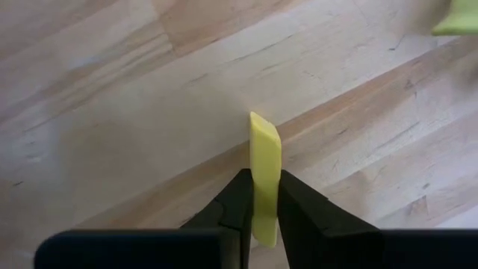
What would you say the width of the short yellow block is? Round it. Answer: Around 1 centimeter across.
Find the distance between the short yellow block and the camera. Round it. Answer: About 9 centimeters.
Check the length of the short yellow block. Round it. Answer: It comes to about 5 centimeters.
